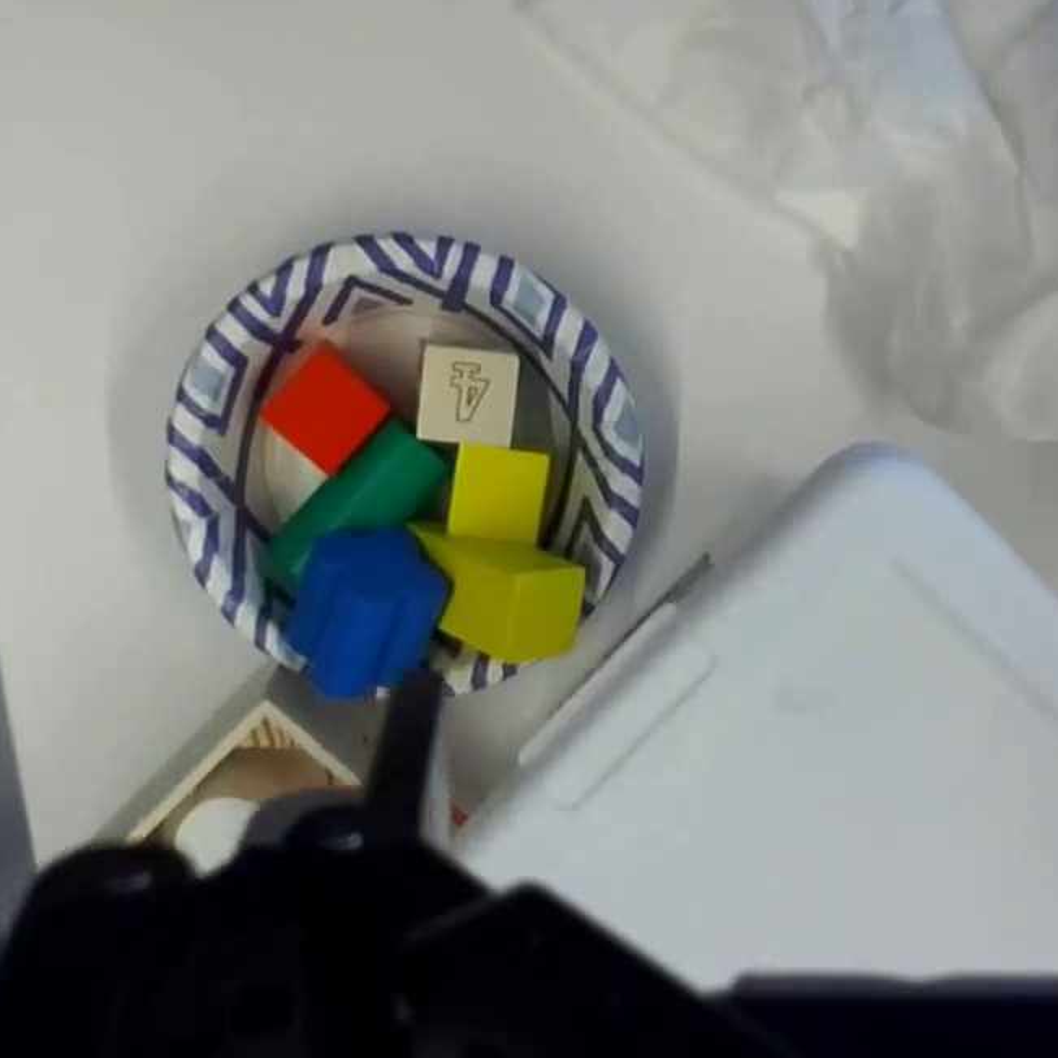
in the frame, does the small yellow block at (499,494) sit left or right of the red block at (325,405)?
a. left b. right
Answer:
b
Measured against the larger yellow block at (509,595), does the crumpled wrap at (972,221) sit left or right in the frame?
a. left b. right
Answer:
b
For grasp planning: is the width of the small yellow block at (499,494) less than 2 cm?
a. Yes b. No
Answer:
b
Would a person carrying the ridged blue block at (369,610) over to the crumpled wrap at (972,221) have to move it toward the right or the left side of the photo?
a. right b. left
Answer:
a
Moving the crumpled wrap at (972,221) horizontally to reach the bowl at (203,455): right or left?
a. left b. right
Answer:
a
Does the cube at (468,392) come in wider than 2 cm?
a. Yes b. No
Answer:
a
